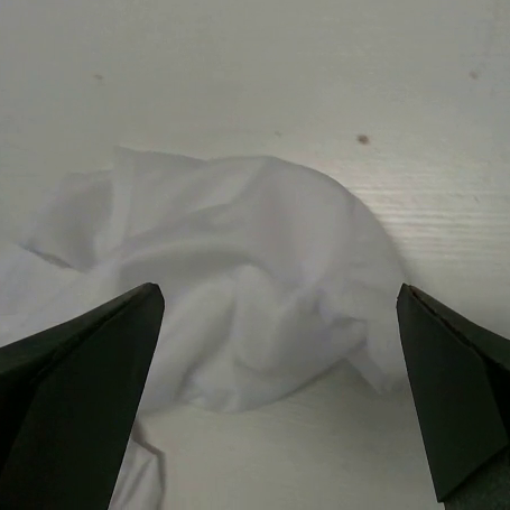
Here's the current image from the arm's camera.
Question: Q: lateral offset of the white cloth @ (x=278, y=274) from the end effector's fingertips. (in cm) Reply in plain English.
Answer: 0.6 cm to the left.

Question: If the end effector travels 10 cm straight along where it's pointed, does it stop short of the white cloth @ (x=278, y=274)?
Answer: no

